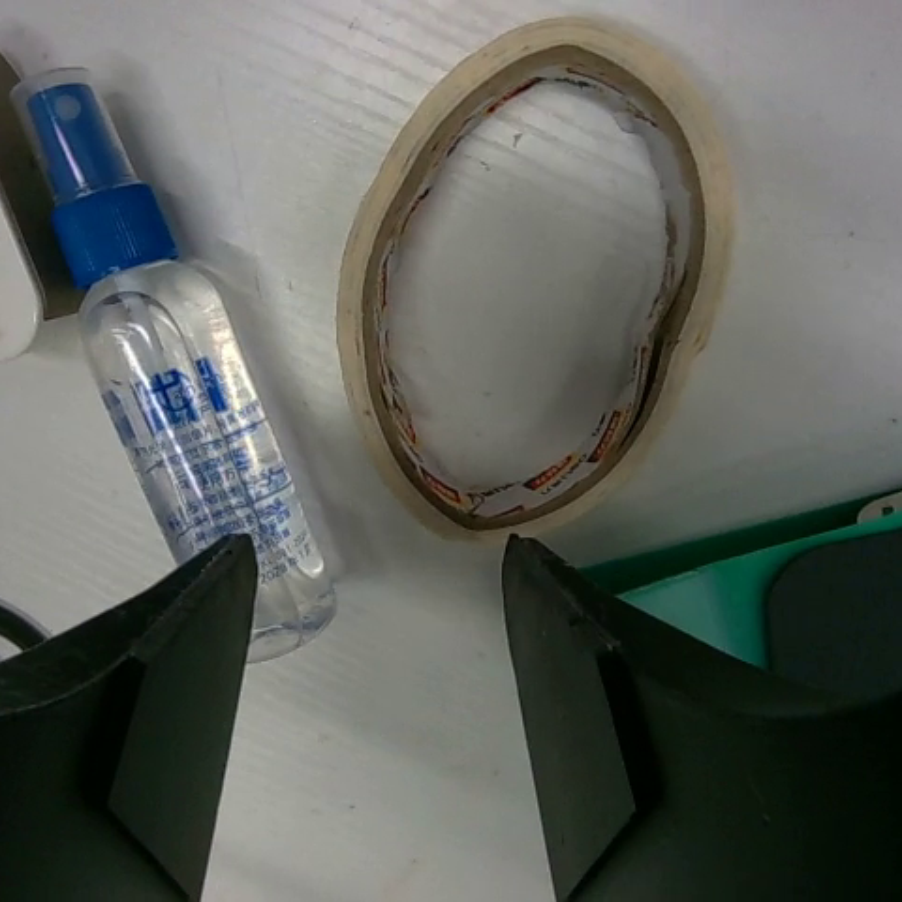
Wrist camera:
**Question:** Reading the picture downward from its upper edge, which comes last, the tape roll or the blue cap near (111, 230)?
1: the blue cap
2: the tape roll
**Answer:** 1

**Question:** If this photo were flipped vertically, which side of the blue cap near (111, 230) would the tape roll appear on, left or right?
1: right
2: left
**Answer:** 1

**Question:** Which side of centre would the tape roll appear on in a copy of this photo wrongly mirrored left-to-right twice, right or left?
1: right
2: left
**Answer:** 1

**Question:** Treating the picture as a map oriented with south at the top, which is further south: the tape roll or the blue cap near (111, 230)?
1: the tape roll
2: the blue cap
**Answer:** 1

